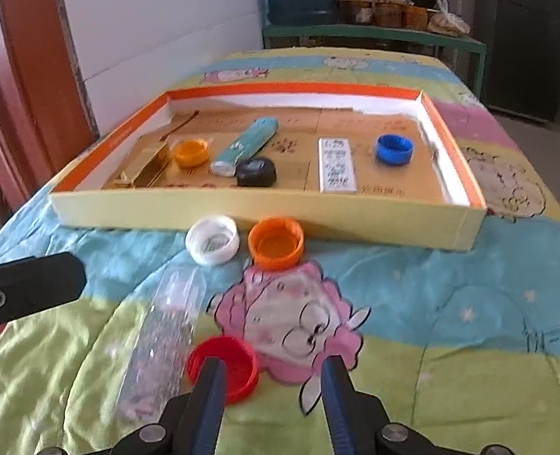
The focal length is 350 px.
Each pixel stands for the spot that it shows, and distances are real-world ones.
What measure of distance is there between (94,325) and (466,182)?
0.812ft

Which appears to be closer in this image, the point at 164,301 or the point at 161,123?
the point at 164,301

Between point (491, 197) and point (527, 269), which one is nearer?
point (527, 269)

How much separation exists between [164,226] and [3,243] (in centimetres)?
17.1

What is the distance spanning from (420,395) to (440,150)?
215mm

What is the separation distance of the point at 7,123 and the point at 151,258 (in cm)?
30.0

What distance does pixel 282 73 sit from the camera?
548 millimetres

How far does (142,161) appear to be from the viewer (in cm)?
27.4

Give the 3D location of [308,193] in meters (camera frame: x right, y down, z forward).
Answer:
(0.016, -0.019, 0.195)

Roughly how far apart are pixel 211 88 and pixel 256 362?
34.6cm

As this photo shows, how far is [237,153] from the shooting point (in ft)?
0.905

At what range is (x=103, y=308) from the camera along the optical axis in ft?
0.591

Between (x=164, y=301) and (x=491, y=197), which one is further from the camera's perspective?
(x=491, y=197)

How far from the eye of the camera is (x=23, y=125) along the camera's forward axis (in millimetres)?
315

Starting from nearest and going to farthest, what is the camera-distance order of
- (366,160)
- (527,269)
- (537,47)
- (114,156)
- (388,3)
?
1. (527,269)
2. (366,160)
3. (114,156)
4. (388,3)
5. (537,47)

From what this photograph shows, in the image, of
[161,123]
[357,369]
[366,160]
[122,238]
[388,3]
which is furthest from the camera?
[388,3]

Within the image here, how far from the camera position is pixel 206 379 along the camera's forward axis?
10.0 centimetres

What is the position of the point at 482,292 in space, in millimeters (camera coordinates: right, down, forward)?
(114, 33, 172)

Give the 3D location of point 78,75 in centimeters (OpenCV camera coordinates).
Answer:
(-24.8, -20.1, 35.8)

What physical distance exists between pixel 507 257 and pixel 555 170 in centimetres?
172.3

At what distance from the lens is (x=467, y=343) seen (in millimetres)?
148

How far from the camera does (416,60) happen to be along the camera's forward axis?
65.4 centimetres

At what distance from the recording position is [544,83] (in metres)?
1.667
